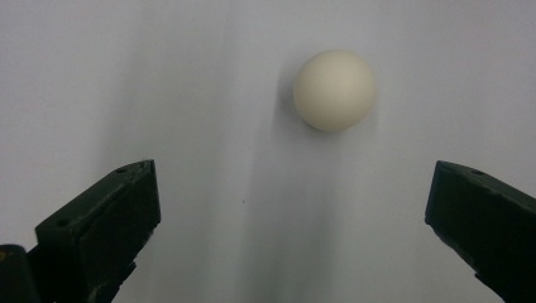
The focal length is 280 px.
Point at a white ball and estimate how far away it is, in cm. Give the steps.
Pixel: (335, 90)
Edges: (301, 115), (368, 65)
Span in the image = sqrt((368 - 301)^2 + (115 - 65)^2) = 84 px
Physical span ≈ 3.9 cm
Depth = focal length * physical span / span in the image = 280 * 3.9 / 84 = 13.0 cm
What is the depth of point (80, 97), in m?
0.185
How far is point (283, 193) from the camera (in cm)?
16.2
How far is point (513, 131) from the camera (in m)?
0.151
